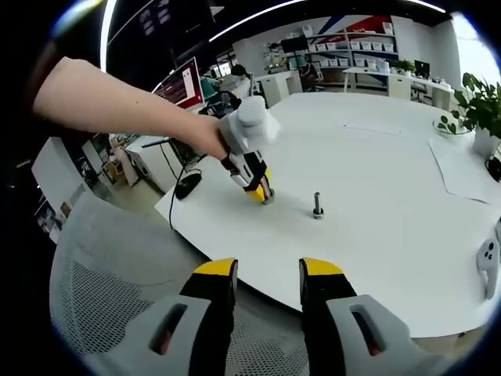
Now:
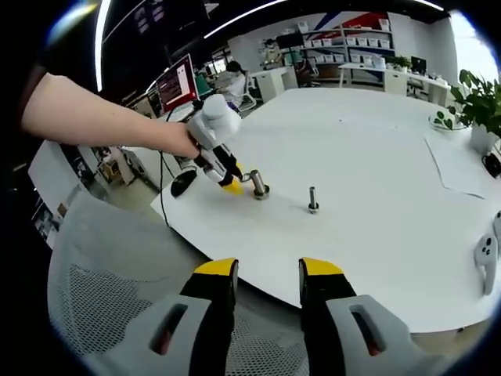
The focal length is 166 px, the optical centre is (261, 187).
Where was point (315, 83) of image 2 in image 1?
[319, 87]
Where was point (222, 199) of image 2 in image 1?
[227, 202]
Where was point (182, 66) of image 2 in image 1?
[188, 69]
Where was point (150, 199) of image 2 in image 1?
[155, 201]
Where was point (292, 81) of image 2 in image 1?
[296, 86]
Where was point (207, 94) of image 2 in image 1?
[213, 97]
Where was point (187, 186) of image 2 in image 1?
[191, 190]
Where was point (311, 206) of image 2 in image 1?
[315, 211]
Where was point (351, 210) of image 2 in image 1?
[355, 215]
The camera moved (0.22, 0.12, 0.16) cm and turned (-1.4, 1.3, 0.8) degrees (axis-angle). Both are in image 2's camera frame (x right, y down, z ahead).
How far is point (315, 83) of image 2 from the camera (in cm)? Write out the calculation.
Match in image 1: (319, 87)
Lens distortion: too large to triangulate
Depth by eye ≈ 396.0 cm
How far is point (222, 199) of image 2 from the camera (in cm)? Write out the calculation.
Match in image 1: (227, 202)
Lens distortion: small
Corrected for the turn = (227, 202) rotated by (1.4, -1.3, -0.8) degrees = (223, 198)
Disparity in x = 223 - 222 = 1 px, too small to triangulate
Depth by eye ≈ 40.4 cm
